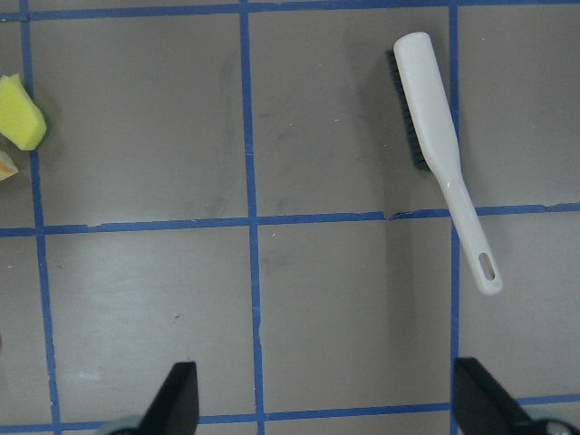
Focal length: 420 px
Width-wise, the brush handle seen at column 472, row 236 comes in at 2.3 centimetres.
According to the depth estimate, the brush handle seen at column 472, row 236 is 41.9 centimetres from the camera.
